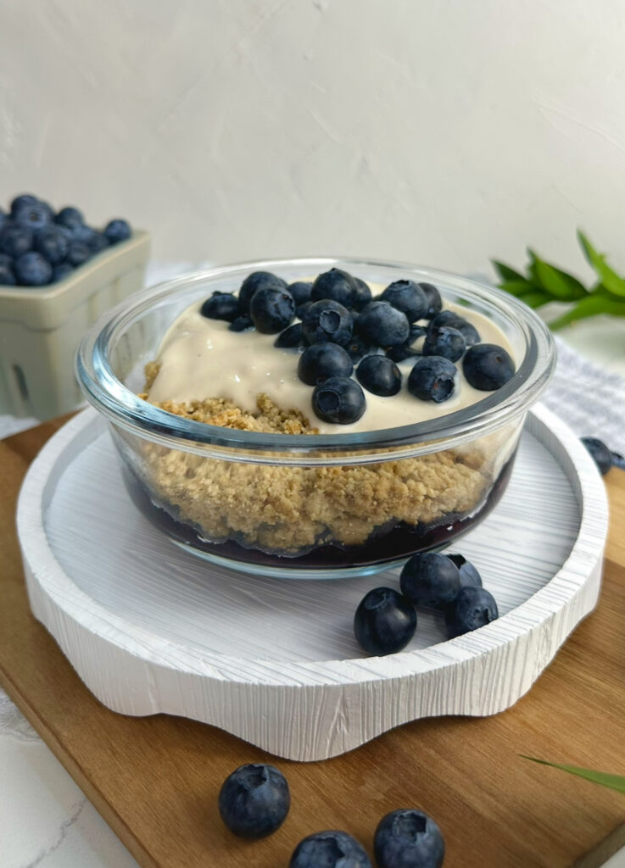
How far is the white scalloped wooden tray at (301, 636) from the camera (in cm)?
30.5
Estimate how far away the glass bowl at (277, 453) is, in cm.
29.8
